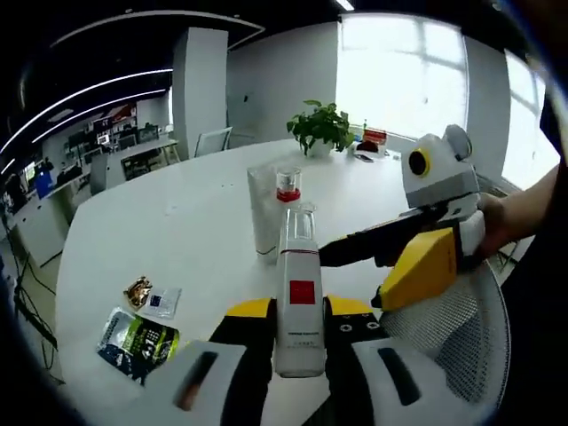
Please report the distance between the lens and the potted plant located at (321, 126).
920 mm

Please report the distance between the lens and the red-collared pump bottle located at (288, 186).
309 mm

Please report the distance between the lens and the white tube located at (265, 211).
288 mm

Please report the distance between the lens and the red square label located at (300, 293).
101 mm

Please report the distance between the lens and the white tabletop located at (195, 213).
494 mm

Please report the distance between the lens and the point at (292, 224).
139 mm

